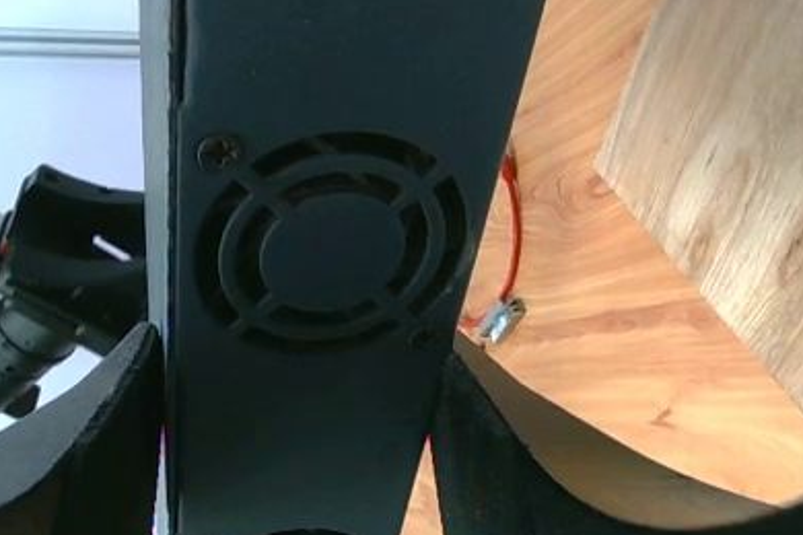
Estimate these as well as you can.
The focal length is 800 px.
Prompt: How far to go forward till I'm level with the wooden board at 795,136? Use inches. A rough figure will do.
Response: 7 inches

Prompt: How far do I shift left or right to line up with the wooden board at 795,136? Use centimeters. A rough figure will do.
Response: right: 23 centimeters

